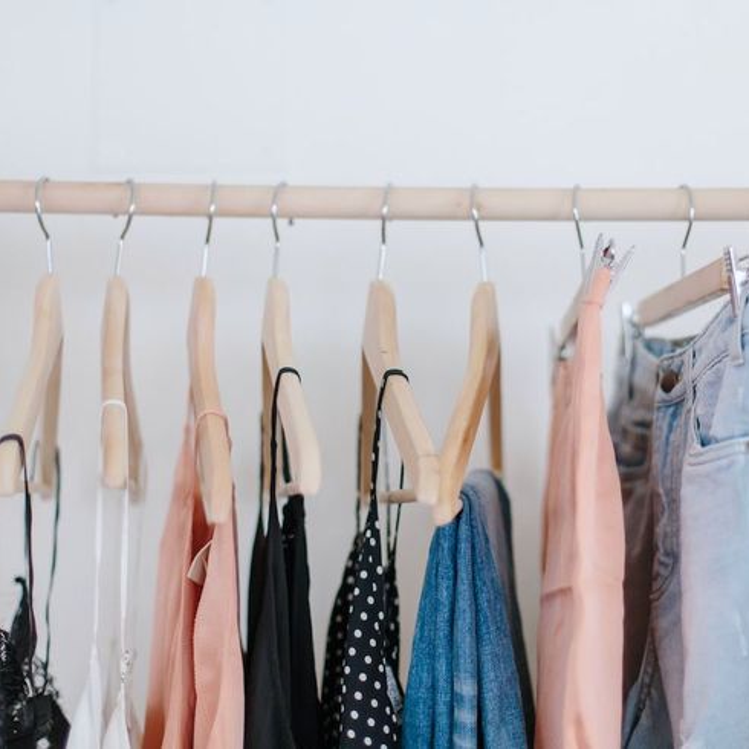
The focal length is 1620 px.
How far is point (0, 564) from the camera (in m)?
1.62
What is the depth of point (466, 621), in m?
1.19
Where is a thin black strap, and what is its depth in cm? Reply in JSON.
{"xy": [28, 534], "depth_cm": 124.2}
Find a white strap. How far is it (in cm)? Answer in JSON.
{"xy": [123, 546], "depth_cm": 122.7}
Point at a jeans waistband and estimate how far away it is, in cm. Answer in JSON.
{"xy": [717, 340], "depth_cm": 117.7}
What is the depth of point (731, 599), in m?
1.11
